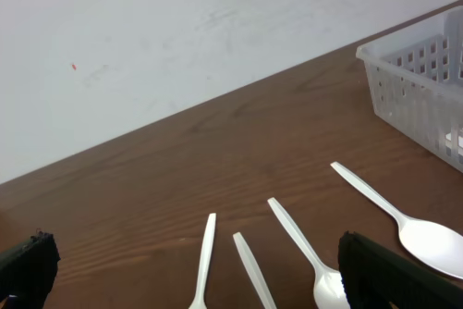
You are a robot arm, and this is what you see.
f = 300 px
| the white plastic utensil near column 250, row 264 left-right relation to gripper | right |
| the white perforated basket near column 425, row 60 up/down from approach axis (gripper frame) | up: 0.005 metres |
| claw tip to the spoon near column 435, row 244 distance | 0.223 metres |
| lateral correction for the white perforated basket | right |
